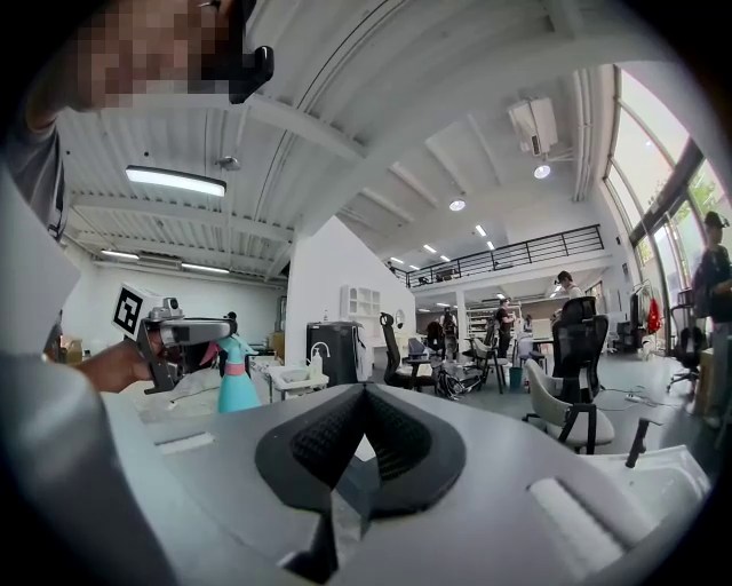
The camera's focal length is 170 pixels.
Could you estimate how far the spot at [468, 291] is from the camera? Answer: roughly 614.4 cm
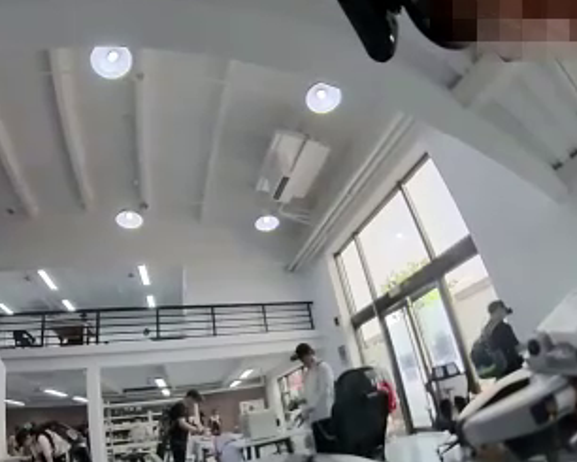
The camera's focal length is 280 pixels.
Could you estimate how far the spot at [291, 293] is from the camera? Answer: roughly 757.7 cm
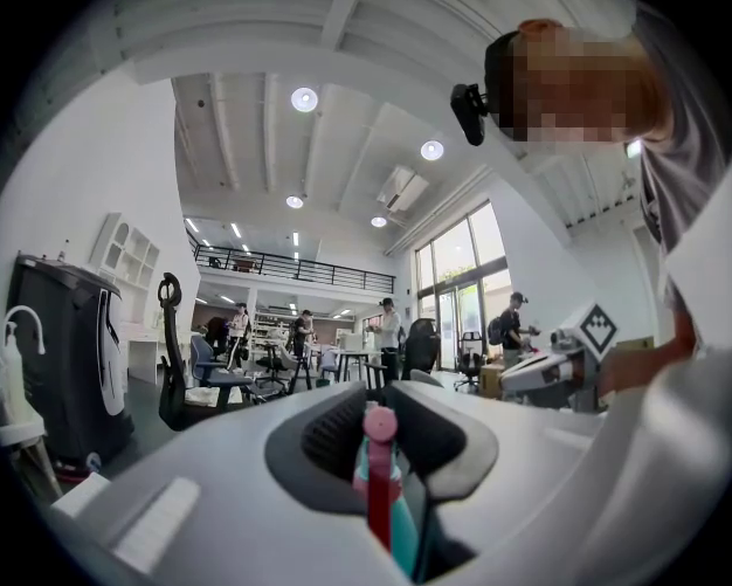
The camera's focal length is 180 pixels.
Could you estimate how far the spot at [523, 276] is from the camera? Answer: roughly 270.7 cm
